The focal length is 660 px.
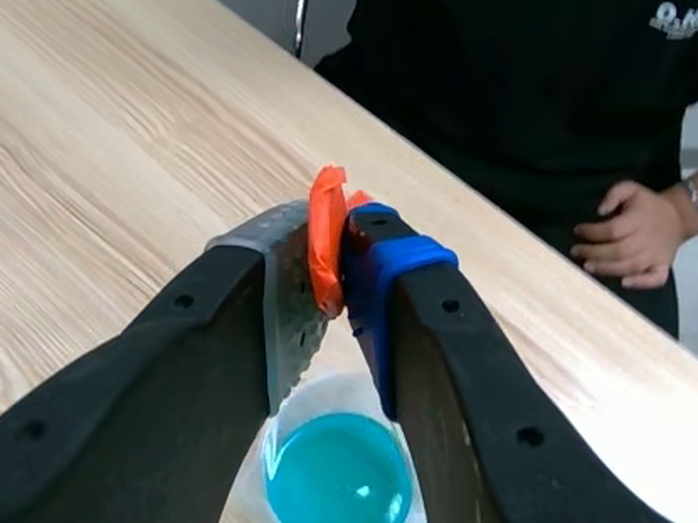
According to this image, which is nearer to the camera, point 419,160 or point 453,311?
point 453,311

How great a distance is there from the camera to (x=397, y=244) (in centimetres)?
10.5

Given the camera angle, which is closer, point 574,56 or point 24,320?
point 24,320

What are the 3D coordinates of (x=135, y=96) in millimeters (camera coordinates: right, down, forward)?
(-164, -127, 512)

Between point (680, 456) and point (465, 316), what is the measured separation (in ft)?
1.383

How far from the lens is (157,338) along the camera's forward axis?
8.2 cm

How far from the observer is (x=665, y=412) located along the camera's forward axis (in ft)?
1.464

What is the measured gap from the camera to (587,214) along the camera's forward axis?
68.4 centimetres

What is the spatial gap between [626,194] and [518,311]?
275 mm

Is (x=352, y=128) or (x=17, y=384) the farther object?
(x=352, y=128)

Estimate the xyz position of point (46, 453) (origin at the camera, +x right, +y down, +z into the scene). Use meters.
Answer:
(-0.028, 0.018, 0.065)

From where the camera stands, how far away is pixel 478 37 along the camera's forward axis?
22.16 inches

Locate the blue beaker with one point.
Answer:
[338,485]

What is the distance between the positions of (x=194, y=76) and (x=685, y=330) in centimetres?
111.5

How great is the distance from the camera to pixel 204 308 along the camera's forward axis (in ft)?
0.296

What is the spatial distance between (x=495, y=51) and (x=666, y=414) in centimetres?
32.8

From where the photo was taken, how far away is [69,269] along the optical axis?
44.3 centimetres

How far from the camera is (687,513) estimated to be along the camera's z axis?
1.365 ft
